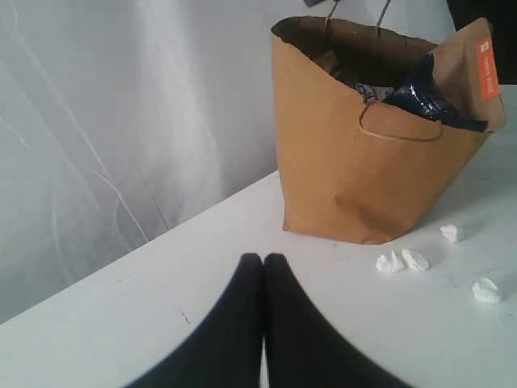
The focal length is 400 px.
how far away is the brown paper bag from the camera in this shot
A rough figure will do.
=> 17 inches
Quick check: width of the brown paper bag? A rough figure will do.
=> 10 inches
